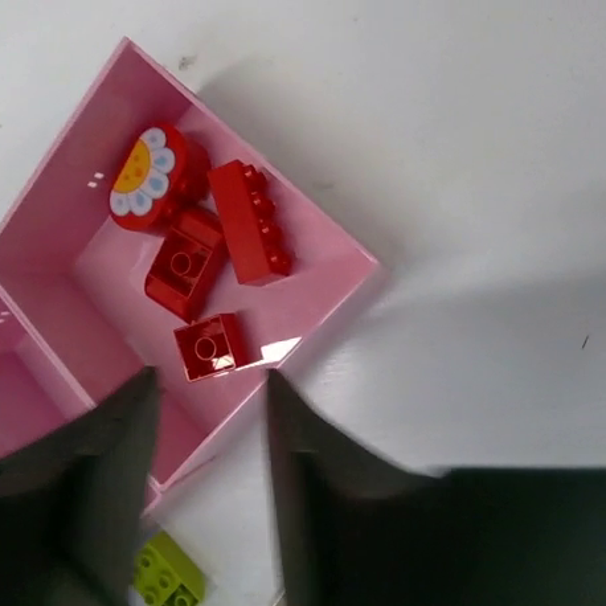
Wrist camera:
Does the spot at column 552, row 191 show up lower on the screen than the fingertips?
no
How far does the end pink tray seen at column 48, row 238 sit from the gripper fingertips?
around 0.203m
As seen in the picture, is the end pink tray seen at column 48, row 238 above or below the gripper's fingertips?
above
